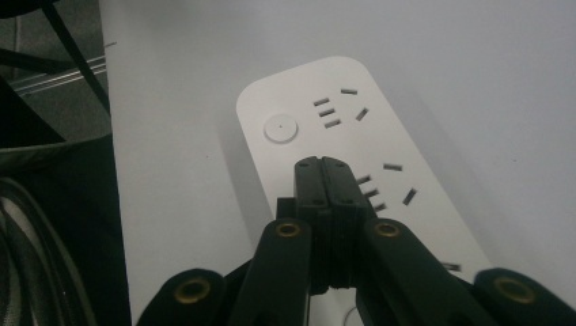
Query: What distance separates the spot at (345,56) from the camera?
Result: Approximately 19.2 cm
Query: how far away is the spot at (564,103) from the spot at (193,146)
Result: Approximately 21.3 cm
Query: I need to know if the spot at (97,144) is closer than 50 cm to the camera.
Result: Yep
